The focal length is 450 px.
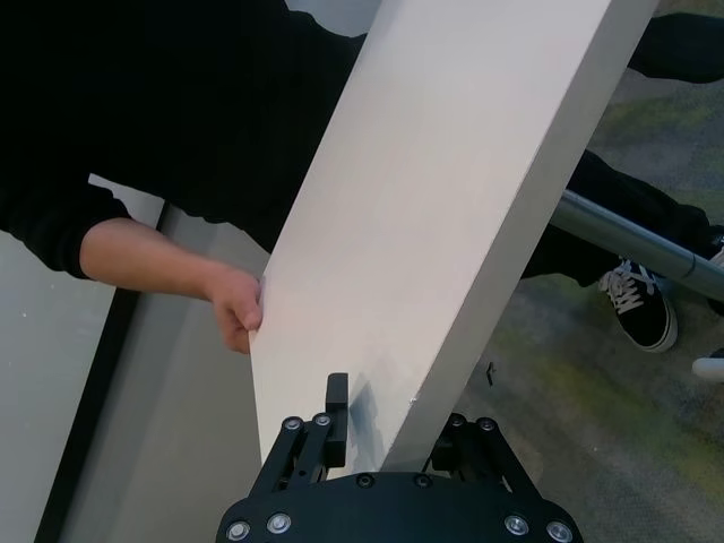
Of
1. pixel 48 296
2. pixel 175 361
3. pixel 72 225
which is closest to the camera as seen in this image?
pixel 72 225

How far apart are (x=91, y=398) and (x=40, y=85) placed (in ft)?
3.038

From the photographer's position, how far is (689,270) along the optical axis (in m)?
0.370

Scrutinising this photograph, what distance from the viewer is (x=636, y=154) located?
1.086 metres

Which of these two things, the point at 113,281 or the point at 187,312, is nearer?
the point at 113,281

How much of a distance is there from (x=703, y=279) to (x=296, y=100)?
18.39 inches

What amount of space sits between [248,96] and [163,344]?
33.09 inches

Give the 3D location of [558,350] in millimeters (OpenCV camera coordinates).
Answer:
(512, 188, 1122)

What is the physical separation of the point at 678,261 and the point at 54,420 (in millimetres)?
1340

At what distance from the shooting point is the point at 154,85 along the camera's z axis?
47.9cm

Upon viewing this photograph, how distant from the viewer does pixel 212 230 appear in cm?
112.9

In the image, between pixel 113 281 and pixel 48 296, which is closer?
pixel 113 281

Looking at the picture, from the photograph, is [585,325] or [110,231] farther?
[585,325]

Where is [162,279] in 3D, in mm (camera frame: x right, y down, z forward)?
(-222, 4, 505)

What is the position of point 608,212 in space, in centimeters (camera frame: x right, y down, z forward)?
(19.5, -5.0, 34.2)

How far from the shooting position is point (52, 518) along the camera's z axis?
117.9cm

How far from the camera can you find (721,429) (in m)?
0.755

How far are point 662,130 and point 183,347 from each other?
130.8 cm

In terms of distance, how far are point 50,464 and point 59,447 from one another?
5.3cm

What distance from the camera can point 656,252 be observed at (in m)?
0.360

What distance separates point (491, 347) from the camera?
53.56 inches

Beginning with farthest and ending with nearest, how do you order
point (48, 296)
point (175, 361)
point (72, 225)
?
point (175, 361)
point (48, 296)
point (72, 225)

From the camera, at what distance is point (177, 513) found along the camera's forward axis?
4.251 ft
